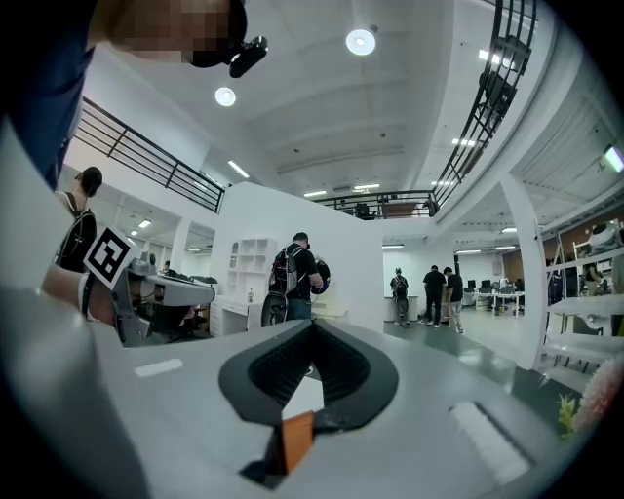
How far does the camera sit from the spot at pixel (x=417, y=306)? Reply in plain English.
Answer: The estimated depth of the spot at pixel (x=417, y=306) from the camera is 142.7 in.
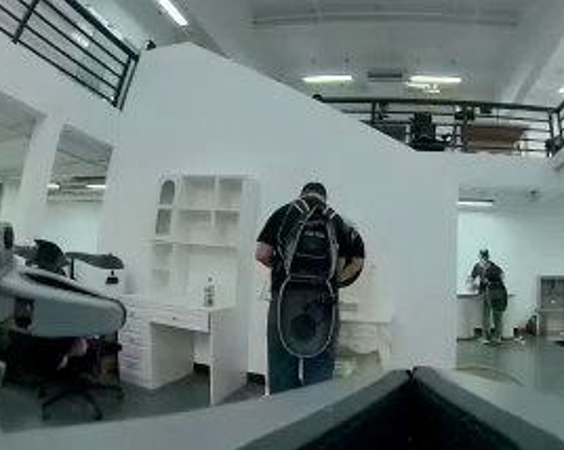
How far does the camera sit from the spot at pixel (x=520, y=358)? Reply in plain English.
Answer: The estimated depth of the spot at pixel (x=520, y=358) from the camera is 120.3 in.
